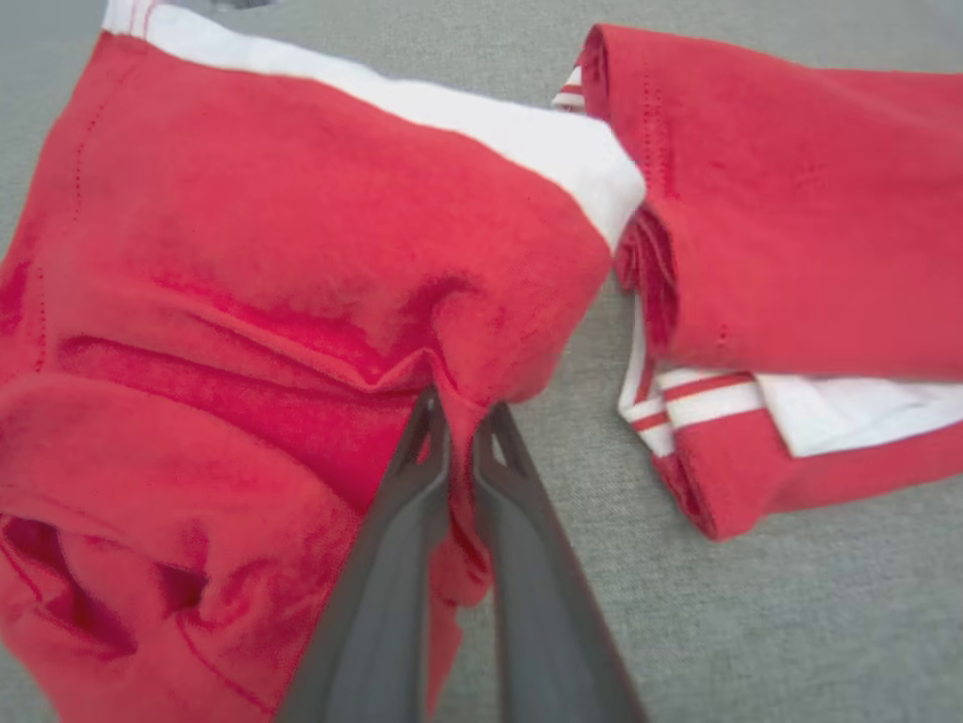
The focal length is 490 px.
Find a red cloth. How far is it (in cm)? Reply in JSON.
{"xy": [859, 239], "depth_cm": 15.0}
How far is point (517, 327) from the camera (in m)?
0.096
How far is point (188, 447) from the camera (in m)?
0.102
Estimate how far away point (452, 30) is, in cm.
25.1
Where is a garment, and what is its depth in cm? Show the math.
Pixel: (315, 234)
Edge pixels: (39, 682), (394, 81)
Size in pixels = √((394 - 39)² + (682 - 81)²) = 698 px
Actual size ≈ 14.5 cm
Distance = focal length × actual size / size in pixels = 490 × 14.5 / 698 = 10.2 cm
